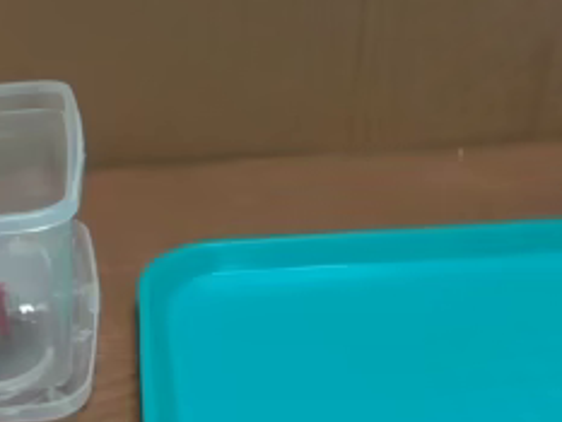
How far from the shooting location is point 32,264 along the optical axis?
0.31 metres

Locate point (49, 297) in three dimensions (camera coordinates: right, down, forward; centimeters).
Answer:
(-10.1, 3.8, 33.0)

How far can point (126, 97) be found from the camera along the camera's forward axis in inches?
23.31

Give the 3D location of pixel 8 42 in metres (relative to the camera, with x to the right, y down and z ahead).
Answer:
(-0.199, -0.124, 0.555)

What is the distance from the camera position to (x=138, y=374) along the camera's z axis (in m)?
0.38

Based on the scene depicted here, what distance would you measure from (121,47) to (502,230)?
28.9cm

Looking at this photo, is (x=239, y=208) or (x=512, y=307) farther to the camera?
(x=239, y=208)

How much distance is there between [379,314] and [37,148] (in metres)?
0.22

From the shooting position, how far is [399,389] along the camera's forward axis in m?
0.38

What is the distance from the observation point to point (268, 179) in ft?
1.95

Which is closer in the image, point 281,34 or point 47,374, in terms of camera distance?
point 47,374

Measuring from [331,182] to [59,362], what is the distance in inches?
11.35

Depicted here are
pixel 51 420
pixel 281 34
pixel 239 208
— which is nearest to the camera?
pixel 51 420

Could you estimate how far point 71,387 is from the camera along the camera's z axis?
0.36 meters

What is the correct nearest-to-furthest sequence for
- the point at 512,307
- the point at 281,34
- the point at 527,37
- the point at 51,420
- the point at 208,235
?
the point at 51,420
the point at 512,307
the point at 208,235
the point at 281,34
the point at 527,37

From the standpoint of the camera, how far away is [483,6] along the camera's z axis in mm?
613

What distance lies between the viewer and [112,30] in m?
0.57

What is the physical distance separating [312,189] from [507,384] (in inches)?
9.05

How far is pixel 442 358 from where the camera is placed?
405 millimetres

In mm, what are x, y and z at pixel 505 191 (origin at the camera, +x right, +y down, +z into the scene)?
(150, -12, 586)

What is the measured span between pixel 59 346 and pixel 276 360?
0.11 meters

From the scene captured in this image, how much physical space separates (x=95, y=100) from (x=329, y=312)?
26.6cm
